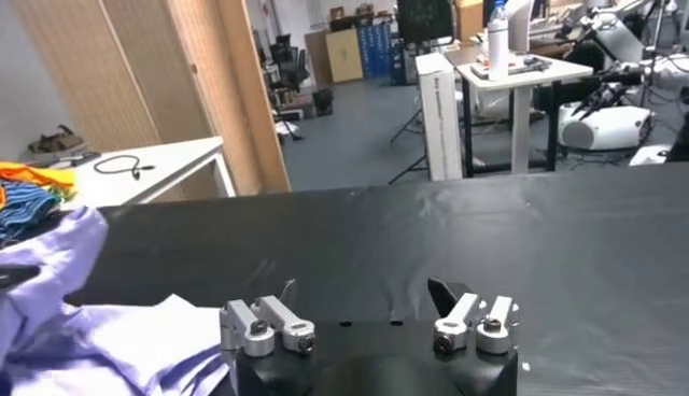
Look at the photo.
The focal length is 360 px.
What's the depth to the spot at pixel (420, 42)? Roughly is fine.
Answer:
202 cm
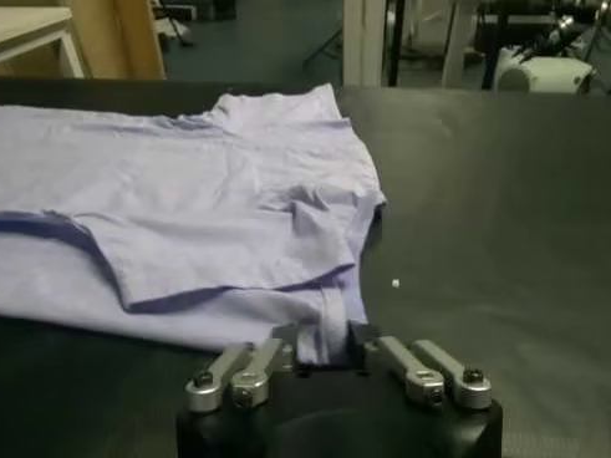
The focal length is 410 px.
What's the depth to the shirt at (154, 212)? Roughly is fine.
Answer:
33 cm
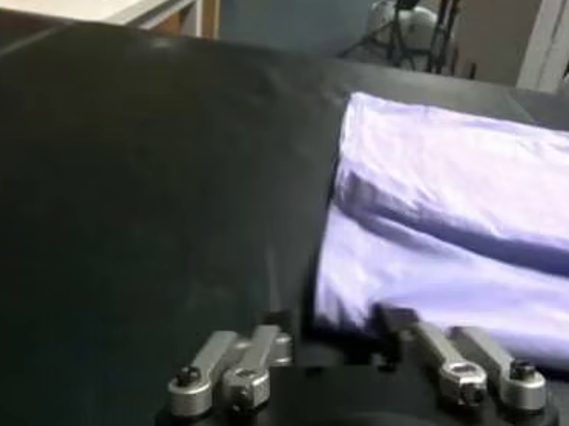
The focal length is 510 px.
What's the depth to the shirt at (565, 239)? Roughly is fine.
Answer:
29 cm
